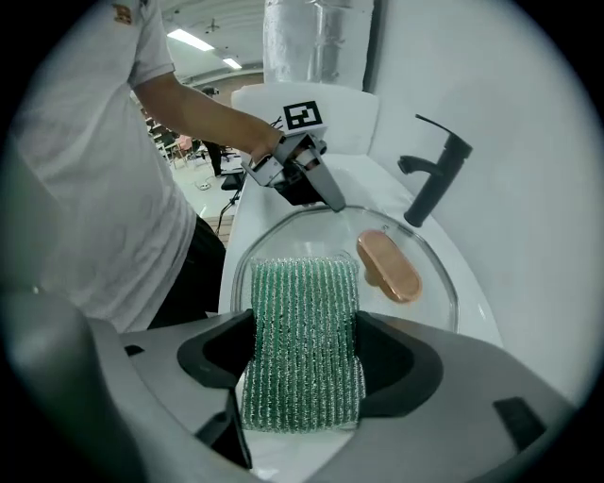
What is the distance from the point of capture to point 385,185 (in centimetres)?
33.9

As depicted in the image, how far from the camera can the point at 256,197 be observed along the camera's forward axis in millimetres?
279

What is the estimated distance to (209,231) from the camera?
0.991 feet

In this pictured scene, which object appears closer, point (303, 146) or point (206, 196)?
point (303, 146)

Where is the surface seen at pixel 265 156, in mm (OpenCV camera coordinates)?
(-63, -142, 210)

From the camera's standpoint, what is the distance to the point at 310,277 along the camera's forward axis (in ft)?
0.30

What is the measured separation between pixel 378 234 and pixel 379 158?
0.49m

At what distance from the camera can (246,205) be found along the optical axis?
0.26 m

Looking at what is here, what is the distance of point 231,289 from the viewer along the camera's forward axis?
155 millimetres

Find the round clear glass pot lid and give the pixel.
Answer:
[322, 237]

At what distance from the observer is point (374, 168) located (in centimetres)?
40.1

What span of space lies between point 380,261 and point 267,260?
90 millimetres

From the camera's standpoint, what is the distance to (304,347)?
0.07 metres

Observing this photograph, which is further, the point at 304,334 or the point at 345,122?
the point at 345,122

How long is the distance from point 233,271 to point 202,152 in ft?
12.66

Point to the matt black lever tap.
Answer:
(434,178)

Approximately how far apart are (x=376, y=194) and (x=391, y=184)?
0.08m

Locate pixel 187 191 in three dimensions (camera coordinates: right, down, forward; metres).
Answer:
(-1.920, -0.839, 1.887)

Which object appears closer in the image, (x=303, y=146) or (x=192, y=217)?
(x=303, y=146)
